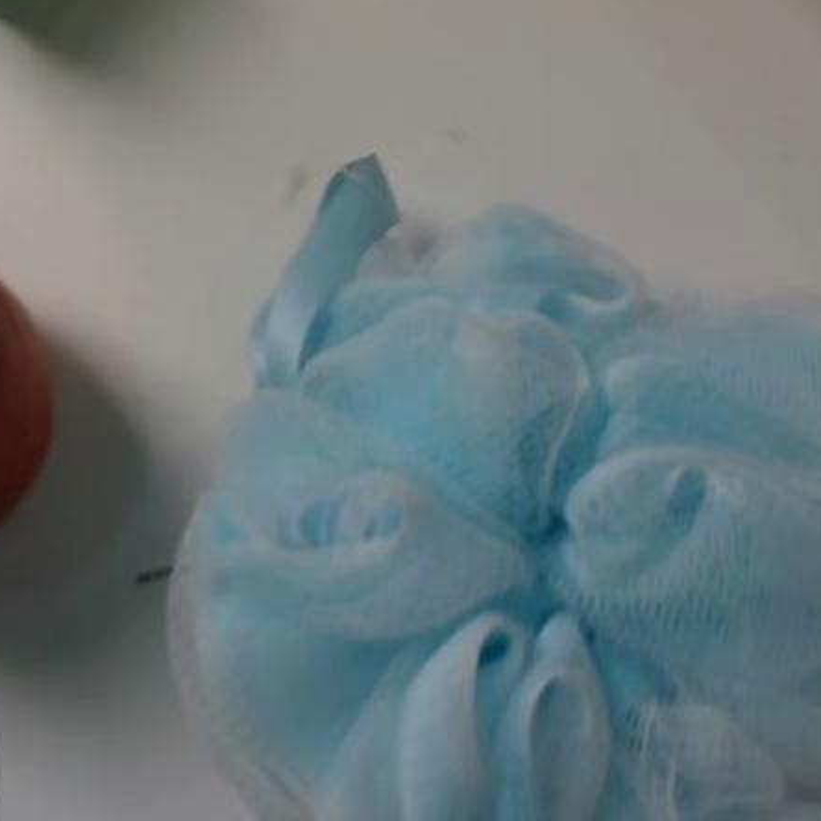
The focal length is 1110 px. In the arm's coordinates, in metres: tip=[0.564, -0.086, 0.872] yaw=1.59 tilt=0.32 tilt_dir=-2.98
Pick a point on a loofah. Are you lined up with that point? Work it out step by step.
Loofah: at (537, 546)
Spot straight below the gripper: (430, 563)
Gap right in the image ~ 0.017 m
Gap up in the image ~ 0.001 m
Image right, in the arm's axes = (cos(yaw), sin(yaw)) = (cos(1.59), sin(1.59)) = (-0.019, 1.000)
Image up, in the arm's axes = (-sin(yaw), cos(yaw)) = (-1.000, -0.019)
Move = gap right * image right + gap up * image up = 0.017 * (-0.019, 1.000) + 0.001 * (-1.000, -0.019) = (-0.001, 0.017) m
New position = tip + move = (0.564, -0.086) + (-0.001, 0.017) = (0.563, -0.069) m
Length of the move = sqrt((-0.001)**2 + 0.017**2) = 0.017 m
Lined up (within 0.02 m)? 0.017 < 0.02, so yes
